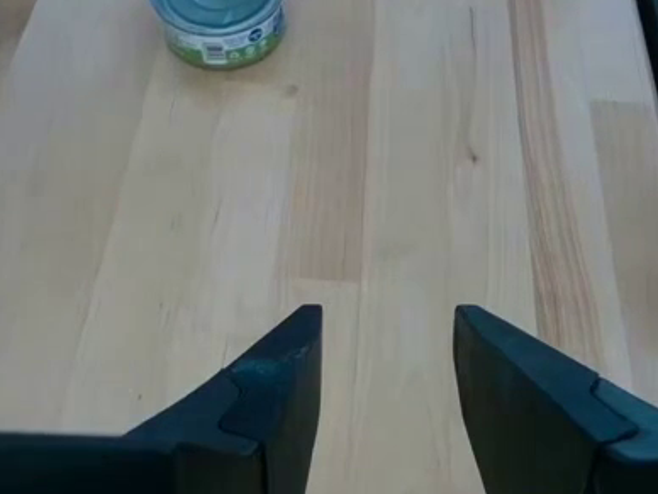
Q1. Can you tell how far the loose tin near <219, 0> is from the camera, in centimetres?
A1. Roughly 33.0 cm from the viewpoint.

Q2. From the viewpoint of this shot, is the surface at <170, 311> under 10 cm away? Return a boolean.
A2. false

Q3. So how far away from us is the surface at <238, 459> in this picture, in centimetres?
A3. 5.0 cm or so.

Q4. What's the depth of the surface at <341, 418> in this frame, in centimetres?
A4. Roughly 26.6 cm from the viewpoint.

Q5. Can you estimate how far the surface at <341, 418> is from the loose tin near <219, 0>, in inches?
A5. Looks like 9.9 in.

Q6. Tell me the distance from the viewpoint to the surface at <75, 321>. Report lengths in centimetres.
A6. 28.0 cm from the camera.

